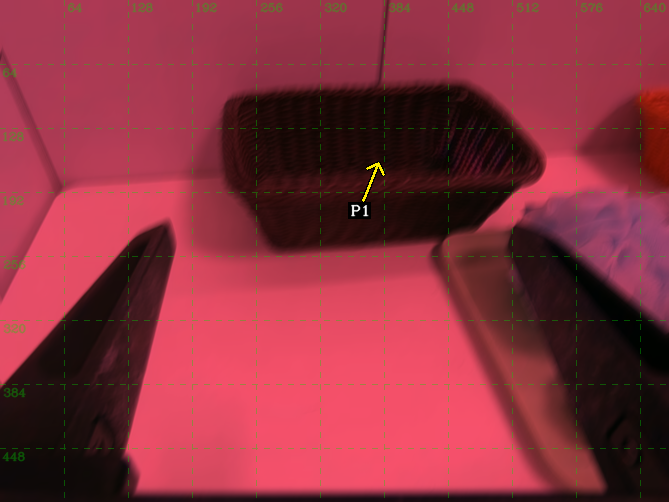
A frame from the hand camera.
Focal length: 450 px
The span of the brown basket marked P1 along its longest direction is 292 mm.
